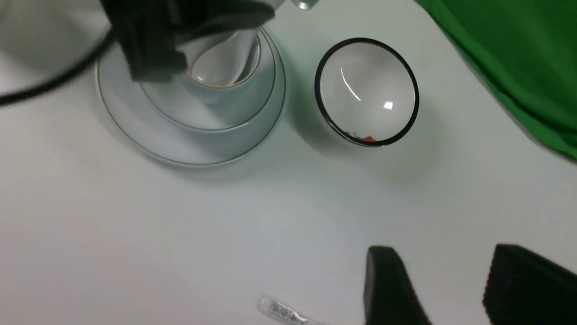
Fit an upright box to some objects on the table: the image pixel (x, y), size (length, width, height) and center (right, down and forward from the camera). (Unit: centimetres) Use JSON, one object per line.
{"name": "white bowl with black rim", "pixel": [367, 95], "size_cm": [10.9, 10.9, 5.5], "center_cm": [7.4, -6.6, 43.4]}

